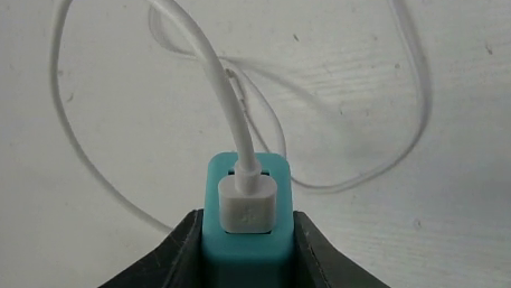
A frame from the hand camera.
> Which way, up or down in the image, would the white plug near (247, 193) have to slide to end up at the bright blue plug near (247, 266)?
Down
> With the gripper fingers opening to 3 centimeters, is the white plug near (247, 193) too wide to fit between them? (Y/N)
N
